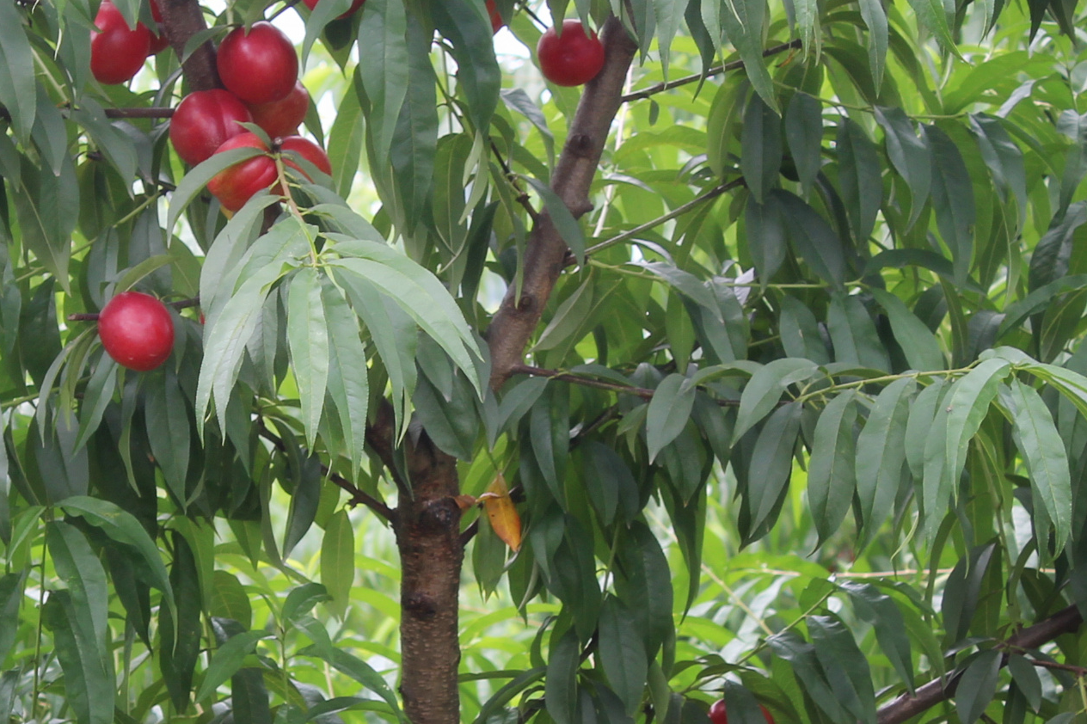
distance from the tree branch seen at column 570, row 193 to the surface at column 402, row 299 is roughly 0.57 m
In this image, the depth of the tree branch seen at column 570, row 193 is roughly 1.88 m.
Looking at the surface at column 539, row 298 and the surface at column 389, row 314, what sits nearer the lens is the surface at column 389, row 314.
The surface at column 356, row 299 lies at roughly 1.33 m from the camera.
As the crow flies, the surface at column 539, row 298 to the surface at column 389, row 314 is 0.52 m.
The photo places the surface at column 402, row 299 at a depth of 1.33 m.
